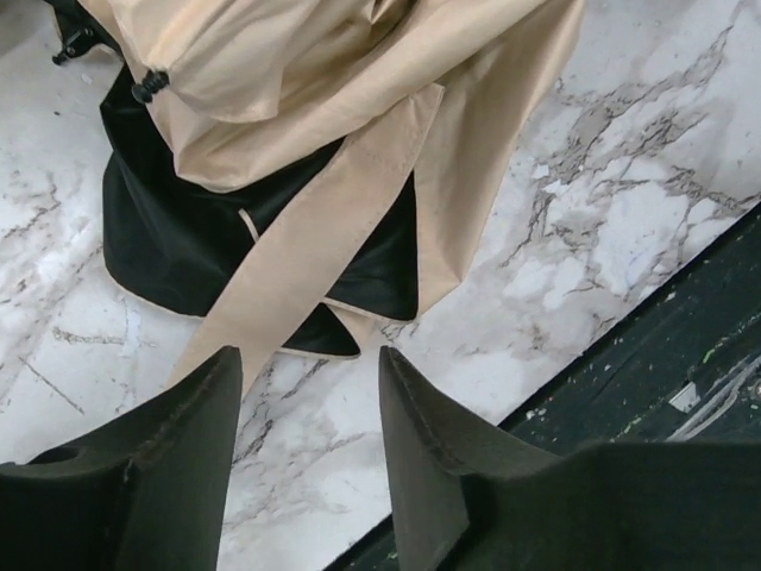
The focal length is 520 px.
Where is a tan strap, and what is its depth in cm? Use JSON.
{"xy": [302, 252], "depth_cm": 17.8}
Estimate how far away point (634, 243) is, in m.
0.244
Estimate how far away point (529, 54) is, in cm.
15.1
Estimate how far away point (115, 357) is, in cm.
20.1
